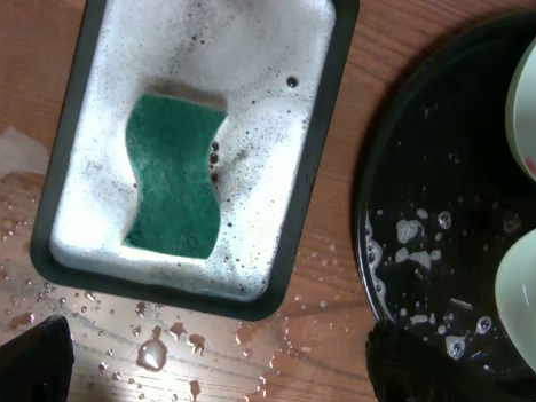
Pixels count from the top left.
how far away is the rectangular silver tray at [69, 172] from the camera in this shot
Answer: ~10.9 in
Sighting down the gripper, is the green sponge within 0.8 in of that line?
Answer: no
Compute the distance from the fingertips to the black tray at [424, 263].
Answer: ~12.0 in
After a 3 in push forward along its pointing axis, is the end effector still shy of the green sponge?
Answer: yes
